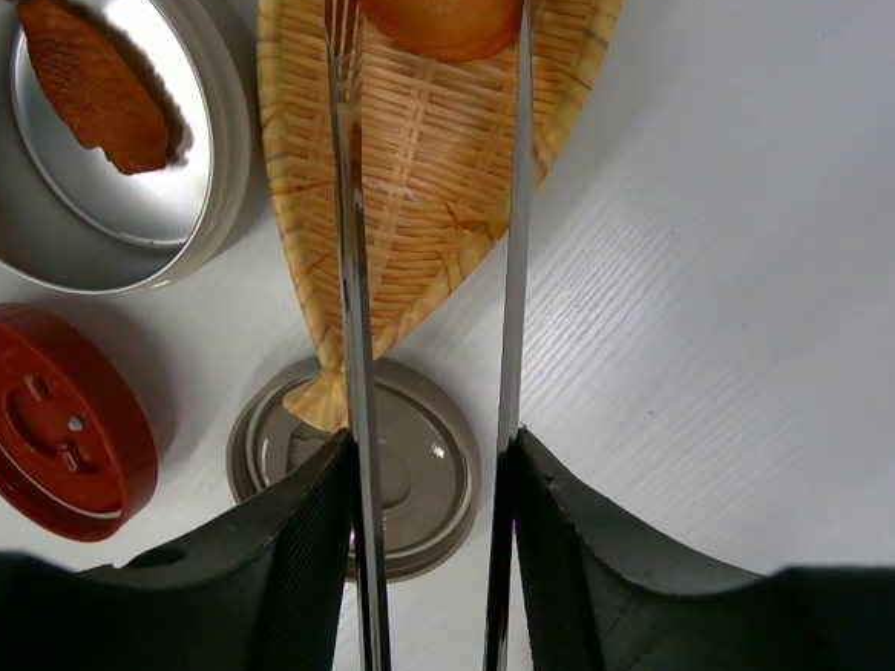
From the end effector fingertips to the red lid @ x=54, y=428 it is 23cm.
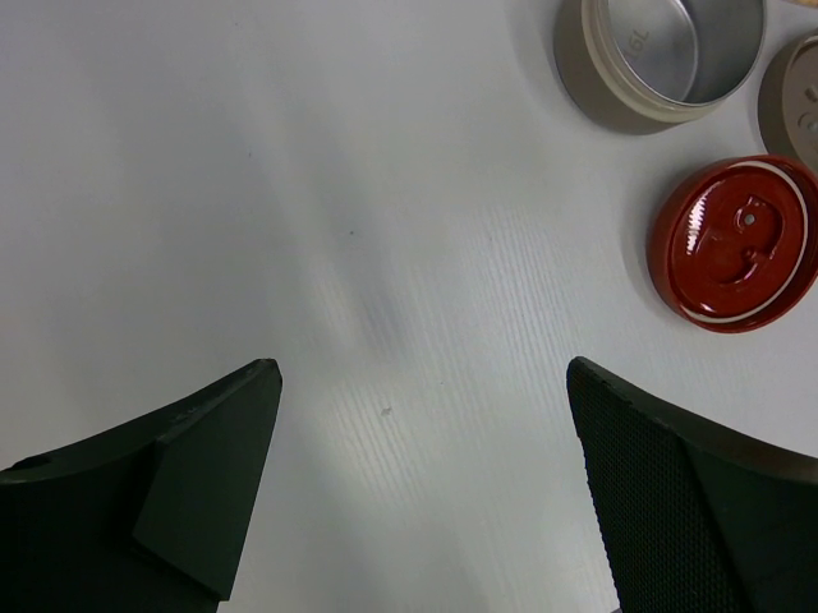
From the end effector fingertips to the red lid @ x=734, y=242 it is 29cm.
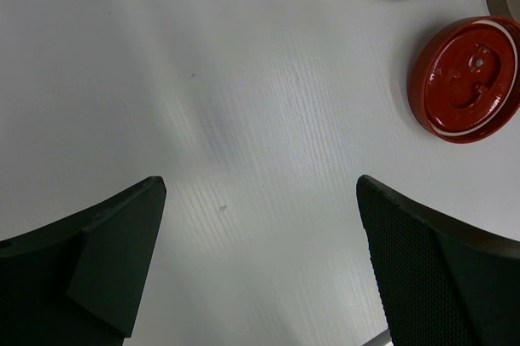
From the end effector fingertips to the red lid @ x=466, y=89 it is 27cm.
